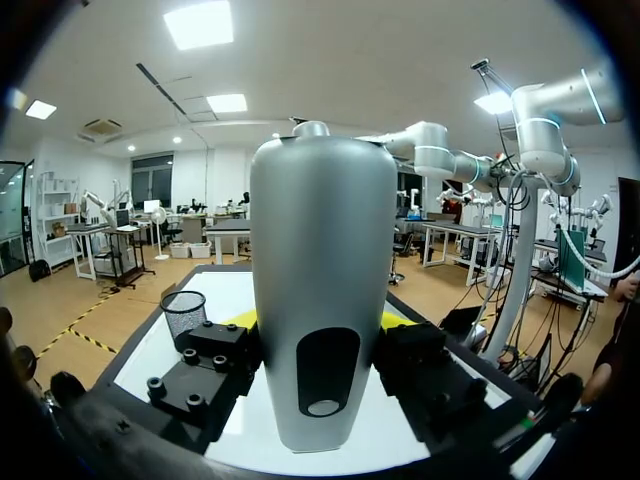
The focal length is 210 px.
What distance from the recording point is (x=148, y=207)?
14.090 feet

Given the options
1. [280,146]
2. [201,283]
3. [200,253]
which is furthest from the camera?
[200,253]

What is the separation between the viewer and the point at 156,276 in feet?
7.622

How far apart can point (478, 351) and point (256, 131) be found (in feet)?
15.731

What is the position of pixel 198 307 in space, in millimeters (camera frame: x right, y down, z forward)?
(-200, 123, 293)

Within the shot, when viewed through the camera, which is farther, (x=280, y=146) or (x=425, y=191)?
(x=425, y=191)

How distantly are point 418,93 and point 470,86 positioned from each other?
809 millimetres

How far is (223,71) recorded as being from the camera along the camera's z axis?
1.773m

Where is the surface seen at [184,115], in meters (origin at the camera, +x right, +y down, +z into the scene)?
(-2.377, -2.065, 2.726)

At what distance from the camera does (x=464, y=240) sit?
329.0 cm

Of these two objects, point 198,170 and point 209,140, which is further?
point 198,170

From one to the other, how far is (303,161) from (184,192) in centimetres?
602.9

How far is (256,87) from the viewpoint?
7.610 ft

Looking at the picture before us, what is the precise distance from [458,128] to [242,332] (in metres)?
4.679

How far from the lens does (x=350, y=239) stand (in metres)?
0.067

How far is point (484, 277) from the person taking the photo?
2428mm

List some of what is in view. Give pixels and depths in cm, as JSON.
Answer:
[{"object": "probe", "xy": [322, 291], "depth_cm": 6.9}]

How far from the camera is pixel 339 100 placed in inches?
111.57
